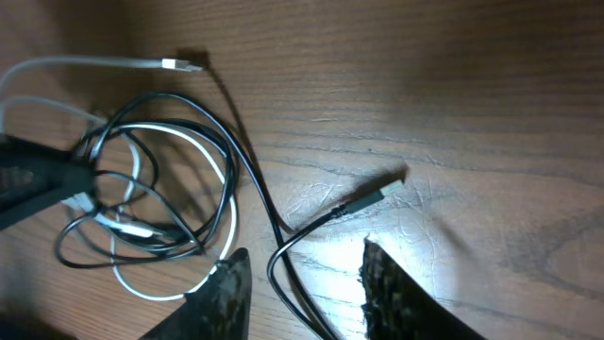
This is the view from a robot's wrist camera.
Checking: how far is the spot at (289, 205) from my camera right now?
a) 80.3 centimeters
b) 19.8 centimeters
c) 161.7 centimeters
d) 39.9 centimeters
b)

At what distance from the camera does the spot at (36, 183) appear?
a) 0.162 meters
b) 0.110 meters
a)

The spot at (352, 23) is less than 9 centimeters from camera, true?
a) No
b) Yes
a)

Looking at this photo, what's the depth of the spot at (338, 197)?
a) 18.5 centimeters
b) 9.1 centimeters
a)

